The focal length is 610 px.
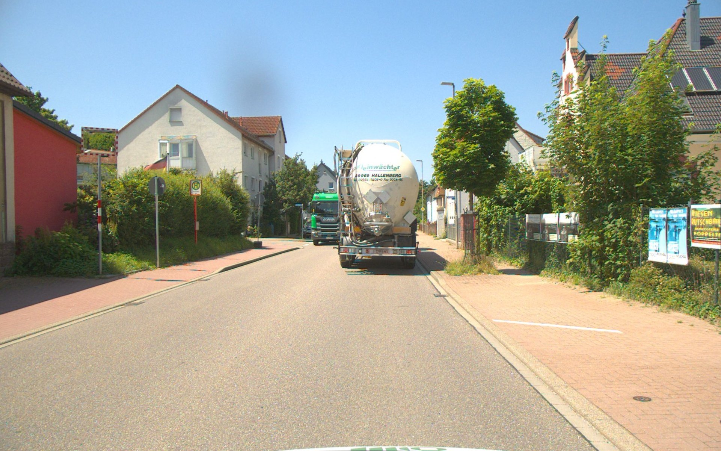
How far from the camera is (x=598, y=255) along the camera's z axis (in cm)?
1294

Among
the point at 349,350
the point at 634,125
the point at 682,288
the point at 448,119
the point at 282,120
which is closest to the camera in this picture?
the point at 349,350

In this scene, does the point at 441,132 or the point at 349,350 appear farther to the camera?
the point at 441,132

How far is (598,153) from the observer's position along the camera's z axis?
39.7 feet

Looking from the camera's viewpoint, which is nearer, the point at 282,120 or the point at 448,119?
the point at 448,119

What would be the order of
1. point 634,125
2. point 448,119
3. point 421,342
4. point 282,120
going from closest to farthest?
1. point 421,342
2. point 634,125
3. point 448,119
4. point 282,120

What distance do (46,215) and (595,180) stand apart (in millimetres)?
15579

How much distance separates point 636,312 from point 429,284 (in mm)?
6487

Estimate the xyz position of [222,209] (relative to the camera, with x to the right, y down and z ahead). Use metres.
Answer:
(-7.04, -0.57, 29.66)

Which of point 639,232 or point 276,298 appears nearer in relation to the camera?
point 639,232

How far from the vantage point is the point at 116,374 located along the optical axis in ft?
20.6

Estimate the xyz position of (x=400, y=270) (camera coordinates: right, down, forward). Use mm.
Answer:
(1096, 1497, 19810)

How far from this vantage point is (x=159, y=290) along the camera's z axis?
1464cm

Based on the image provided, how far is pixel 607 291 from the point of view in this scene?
476 inches

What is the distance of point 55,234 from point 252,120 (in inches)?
1913

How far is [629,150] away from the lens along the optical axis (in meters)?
11.1

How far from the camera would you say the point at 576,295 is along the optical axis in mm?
11827

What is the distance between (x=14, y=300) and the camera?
3.71 meters

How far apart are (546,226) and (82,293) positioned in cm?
1161

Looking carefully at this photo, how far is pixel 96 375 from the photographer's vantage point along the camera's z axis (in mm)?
6323

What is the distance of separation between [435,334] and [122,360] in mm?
4079

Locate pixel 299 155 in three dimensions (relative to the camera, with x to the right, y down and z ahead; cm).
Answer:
(-583, -543, 5242)

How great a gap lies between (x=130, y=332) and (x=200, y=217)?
1817cm
